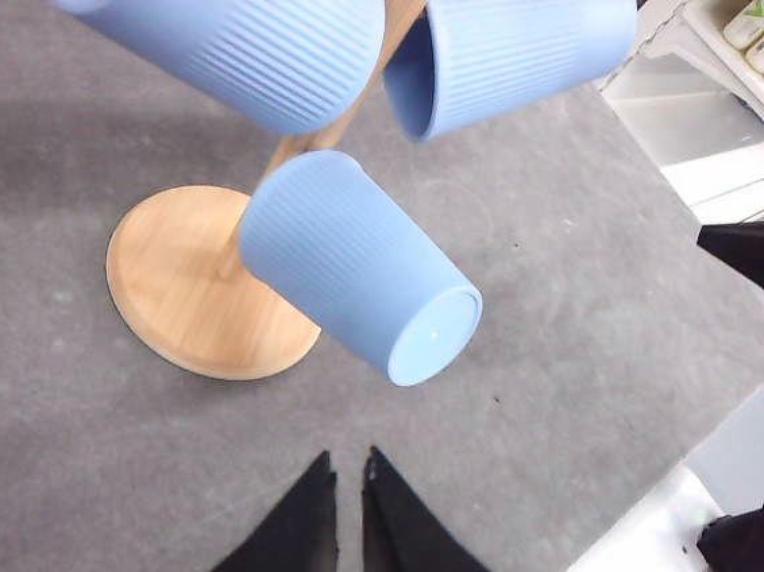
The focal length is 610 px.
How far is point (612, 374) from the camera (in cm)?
57.7
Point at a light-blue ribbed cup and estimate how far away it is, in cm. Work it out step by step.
Pixel: (324, 236)
Opposite edges: (266, 180), (448, 362)
Size in the image = √((448 - 266)² + (362 - 180)²) = 257 px
True size ≈ 12.1 cm
Depth = focal length · true size / size in the image = 610 · 12.1 / 257 = 28.7 cm
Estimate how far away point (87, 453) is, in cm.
33.2
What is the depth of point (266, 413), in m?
0.392
